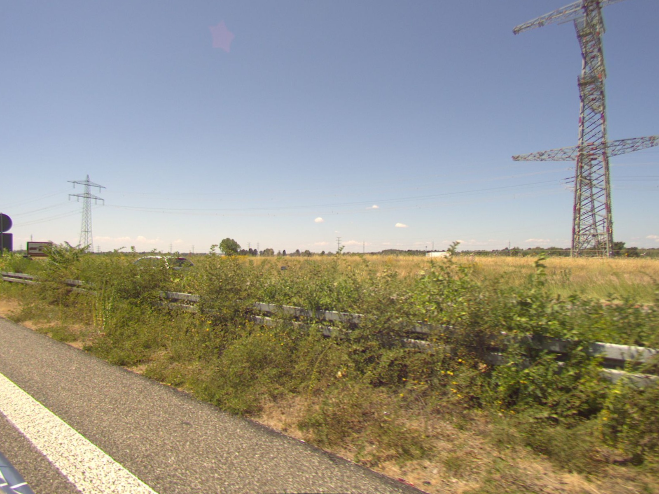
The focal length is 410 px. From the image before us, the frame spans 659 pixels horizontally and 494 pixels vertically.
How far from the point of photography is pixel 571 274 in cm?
2307

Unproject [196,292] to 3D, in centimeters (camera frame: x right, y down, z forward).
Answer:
(-238, 78, 723)

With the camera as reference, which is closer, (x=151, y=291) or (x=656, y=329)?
(x=656, y=329)

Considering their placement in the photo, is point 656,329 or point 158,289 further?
point 158,289

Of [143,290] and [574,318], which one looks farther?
[143,290]

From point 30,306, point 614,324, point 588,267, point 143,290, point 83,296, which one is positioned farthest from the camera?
point 588,267

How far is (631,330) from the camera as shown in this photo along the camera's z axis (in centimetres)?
320

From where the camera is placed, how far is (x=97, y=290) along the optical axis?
27.4ft

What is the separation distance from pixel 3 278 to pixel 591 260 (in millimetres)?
33899

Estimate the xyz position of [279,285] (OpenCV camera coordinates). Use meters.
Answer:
(-0.70, 0.51, 5.70)

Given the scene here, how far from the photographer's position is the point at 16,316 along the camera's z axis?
9.28 metres

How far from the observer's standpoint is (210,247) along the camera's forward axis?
6.46 m

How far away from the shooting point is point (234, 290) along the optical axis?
254 inches

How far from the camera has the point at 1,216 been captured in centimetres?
1611

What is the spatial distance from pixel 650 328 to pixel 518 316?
2.99 ft

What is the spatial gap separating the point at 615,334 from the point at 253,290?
4.45 metres

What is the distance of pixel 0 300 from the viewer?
39.8 ft

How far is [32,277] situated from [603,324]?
13.2m

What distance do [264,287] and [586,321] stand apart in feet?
12.6

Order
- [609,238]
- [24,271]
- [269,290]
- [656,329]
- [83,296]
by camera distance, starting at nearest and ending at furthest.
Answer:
1. [656,329]
2. [269,290]
3. [83,296]
4. [24,271]
5. [609,238]

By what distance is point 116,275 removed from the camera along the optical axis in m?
8.73

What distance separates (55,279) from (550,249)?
11.7 m

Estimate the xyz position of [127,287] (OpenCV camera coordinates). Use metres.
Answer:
(-3.71, 0.72, 7.37)
